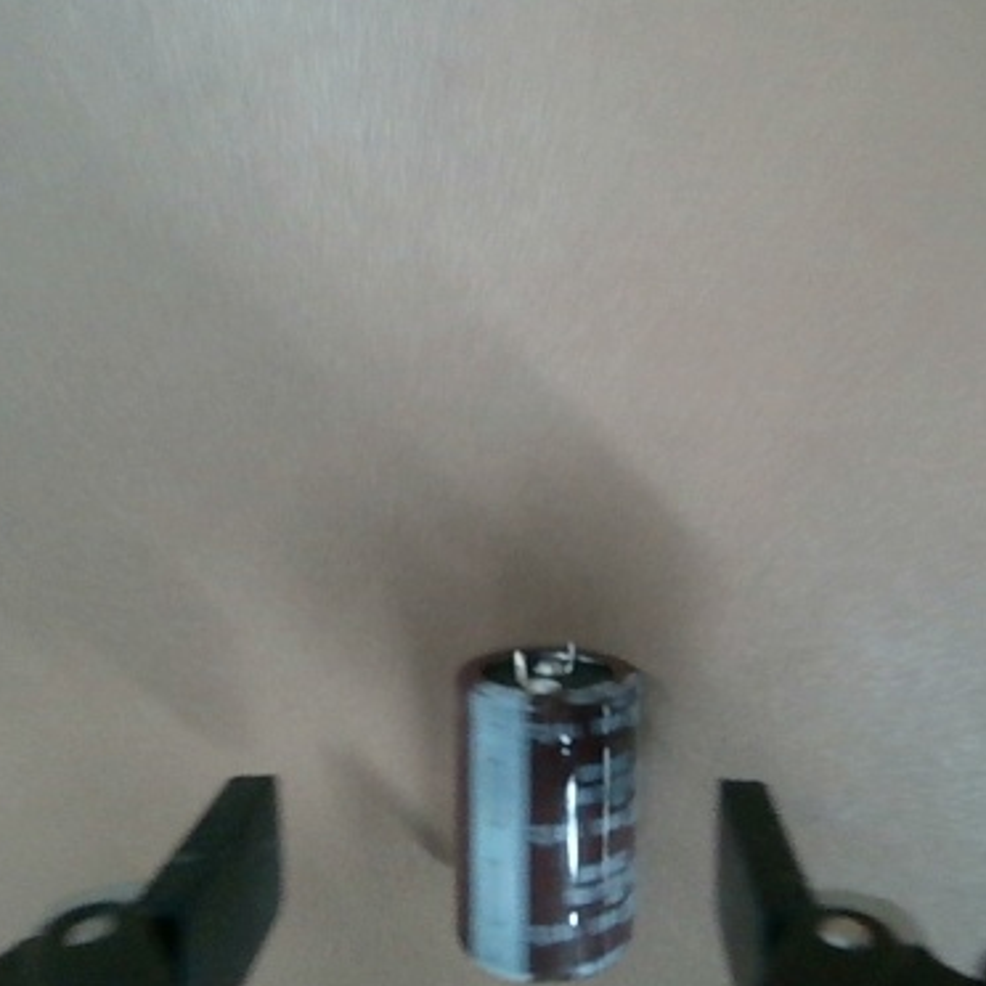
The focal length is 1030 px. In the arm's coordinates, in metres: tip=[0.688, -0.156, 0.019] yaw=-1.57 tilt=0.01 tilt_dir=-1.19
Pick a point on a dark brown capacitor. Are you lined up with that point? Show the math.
Dark brown capacitor: at (547, 730)
Where the gripper would land: (495, 858)
Offset right in the image: about 0.009 m
Offset up in the image: about 0.022 m
Image right, in the arm's axes = (cos(yaw), sin(yaw)) = (cos(-1.57), sin(-1.57)) = (0.001, -1.000)
Image up, in the arm's axes = (-sin(yaw), cos(yaw)) = (1.000, 0.001)
Move = offset right * image right + offset up * image up = 0.009 * (0.001, -1.000) + 0.022 * (1.000, 0.001) = (0.022, -0.009) m
Goal = tip + move = (0.688, -0.156) + (0.022, -0.009) = (0.710, -0.165) m
Distance to move = sqrt(0.022^2 + (-0.009)^2) = 0.024 m
Lined up (within 0.02 m)? 0.024 >= 0.02, so no
